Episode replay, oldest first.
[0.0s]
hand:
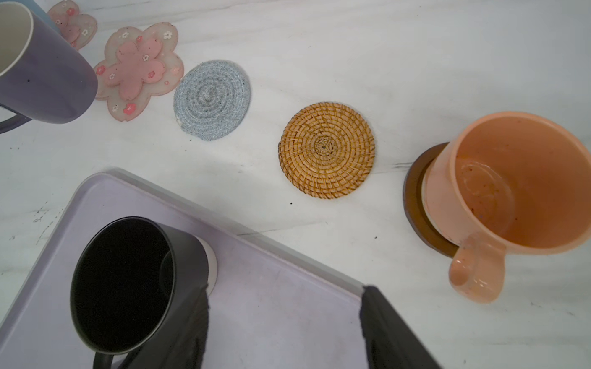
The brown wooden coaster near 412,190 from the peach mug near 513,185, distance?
3.3 inches
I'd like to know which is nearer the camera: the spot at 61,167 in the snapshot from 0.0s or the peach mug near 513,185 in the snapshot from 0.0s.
The peach mug near 513,185 in the snapshot from 0.0s
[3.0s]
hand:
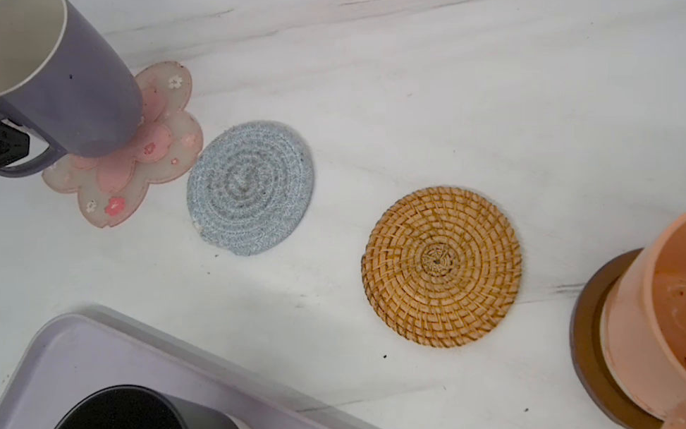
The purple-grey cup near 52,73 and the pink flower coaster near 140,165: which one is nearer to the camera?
The purple-grey cup
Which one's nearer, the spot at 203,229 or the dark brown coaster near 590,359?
The dark brown coaster near 590,359
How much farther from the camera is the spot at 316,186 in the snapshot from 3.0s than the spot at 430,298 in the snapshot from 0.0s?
3.6 inches
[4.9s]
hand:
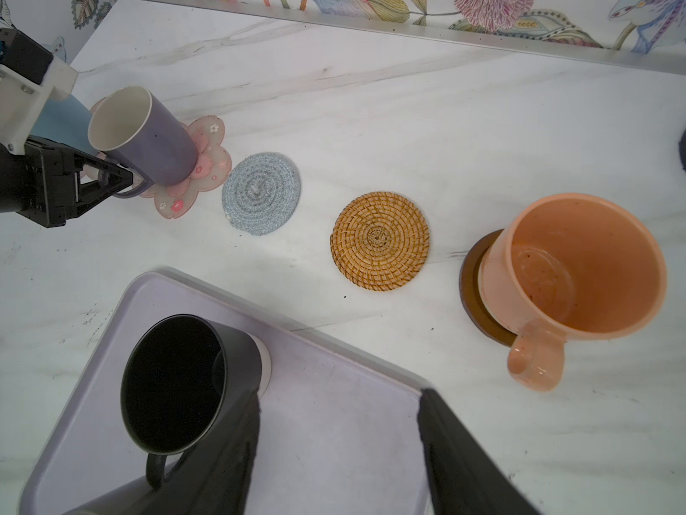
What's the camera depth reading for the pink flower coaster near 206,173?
15.4 inches
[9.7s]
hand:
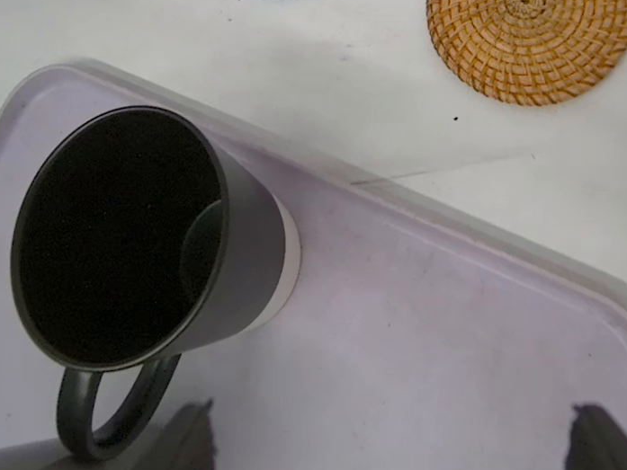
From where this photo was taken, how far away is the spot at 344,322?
12.1 inches
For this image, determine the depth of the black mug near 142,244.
11.9 inches
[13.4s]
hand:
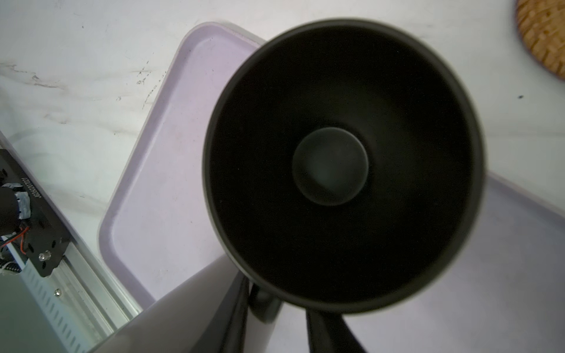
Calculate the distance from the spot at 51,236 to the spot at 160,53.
10.3 inches
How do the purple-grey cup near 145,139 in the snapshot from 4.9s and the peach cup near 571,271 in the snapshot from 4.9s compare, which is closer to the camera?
The peach cup
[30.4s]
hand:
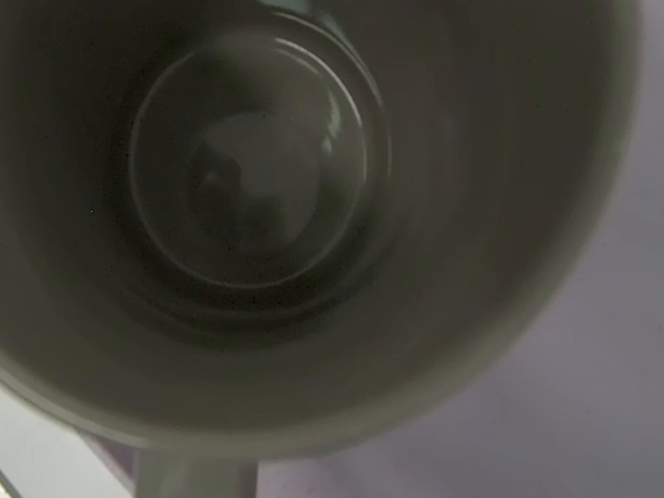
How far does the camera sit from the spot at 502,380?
7.2 inches
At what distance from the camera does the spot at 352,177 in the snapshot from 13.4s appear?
5.5 inches
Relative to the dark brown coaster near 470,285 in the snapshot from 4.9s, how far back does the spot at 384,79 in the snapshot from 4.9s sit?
3.9 inches
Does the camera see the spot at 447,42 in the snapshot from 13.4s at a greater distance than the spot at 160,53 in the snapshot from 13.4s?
No
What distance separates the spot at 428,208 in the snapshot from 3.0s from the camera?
13.3 inches
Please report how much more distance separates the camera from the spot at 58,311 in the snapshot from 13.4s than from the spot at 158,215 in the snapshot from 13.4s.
2.1 inches
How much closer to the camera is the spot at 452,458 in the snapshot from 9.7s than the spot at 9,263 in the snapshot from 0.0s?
2.6 inches
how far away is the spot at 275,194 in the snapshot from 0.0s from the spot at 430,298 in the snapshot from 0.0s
7.0 inches
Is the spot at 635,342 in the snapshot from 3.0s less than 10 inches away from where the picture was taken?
Yes
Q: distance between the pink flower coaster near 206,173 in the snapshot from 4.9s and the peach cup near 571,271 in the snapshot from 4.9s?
16.9 inches
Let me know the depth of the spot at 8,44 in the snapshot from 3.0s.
14.7 inches
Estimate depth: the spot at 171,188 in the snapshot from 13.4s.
8.2 inches
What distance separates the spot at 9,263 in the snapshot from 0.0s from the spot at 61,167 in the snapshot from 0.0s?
4.8 inches
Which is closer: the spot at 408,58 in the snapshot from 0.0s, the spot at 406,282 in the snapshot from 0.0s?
The spot at 406,282 in the snapshot from 0.0s
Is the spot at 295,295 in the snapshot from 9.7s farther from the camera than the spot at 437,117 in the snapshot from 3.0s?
No
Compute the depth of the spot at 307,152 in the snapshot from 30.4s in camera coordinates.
6.5 inches
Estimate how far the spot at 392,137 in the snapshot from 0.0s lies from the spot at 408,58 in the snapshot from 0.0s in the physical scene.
3.9 inches
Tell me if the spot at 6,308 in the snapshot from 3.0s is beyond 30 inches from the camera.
No
